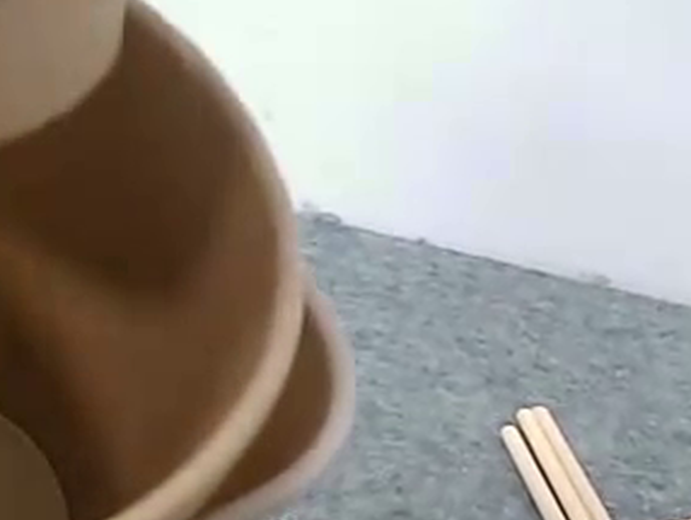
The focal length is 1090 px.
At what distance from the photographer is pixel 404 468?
1.094 ft

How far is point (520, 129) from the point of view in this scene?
1.478 ft

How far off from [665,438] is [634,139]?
5.29 inches

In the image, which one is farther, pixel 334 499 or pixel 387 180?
pixel 387 180

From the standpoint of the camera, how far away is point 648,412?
373 mm

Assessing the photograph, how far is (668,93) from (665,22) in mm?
27

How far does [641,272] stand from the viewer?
1.522 ft

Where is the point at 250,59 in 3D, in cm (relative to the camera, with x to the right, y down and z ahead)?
(-4.0, -8.4, 46.6)

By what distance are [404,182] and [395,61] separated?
0.053 meters

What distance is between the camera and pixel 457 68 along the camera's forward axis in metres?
0.446

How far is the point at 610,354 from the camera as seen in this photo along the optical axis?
404 millimetres

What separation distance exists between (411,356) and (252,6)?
165 millimetres

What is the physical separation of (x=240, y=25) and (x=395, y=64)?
0.067 metres

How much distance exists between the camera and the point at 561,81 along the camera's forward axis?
0.438 m

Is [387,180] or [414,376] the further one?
[387,180]

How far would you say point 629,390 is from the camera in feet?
1.261

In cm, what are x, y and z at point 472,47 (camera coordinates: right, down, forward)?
(5.0, -8.4, 44.0)

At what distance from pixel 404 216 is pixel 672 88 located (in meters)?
0.123

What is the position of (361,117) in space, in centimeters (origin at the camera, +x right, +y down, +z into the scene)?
(0.7, -6.0, 46.6)

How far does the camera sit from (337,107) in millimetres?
466
